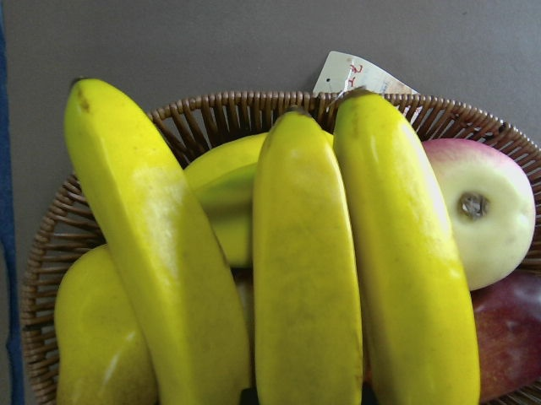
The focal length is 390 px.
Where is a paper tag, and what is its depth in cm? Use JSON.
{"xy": [347, 72], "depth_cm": 24.5}
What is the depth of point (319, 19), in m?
0.25
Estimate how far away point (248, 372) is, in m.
0.15
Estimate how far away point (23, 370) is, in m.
0.23
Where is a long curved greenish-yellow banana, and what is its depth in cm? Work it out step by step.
Position in the image: (308, 342)
Edge pixels: (254, 259), (354, 257)
Apparent size = √((354 − 254)² + (259 − 257)²) = 100 px
True size ≈ 3.5 cm
Distance = focal length × true size / apparent size = 390 × 3.5 / 100 = 13.7 cm
